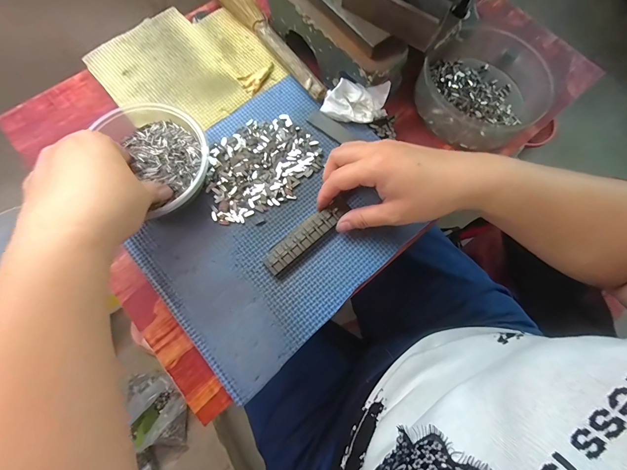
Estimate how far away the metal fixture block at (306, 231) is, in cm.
30.0
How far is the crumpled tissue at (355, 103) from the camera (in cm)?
33.1
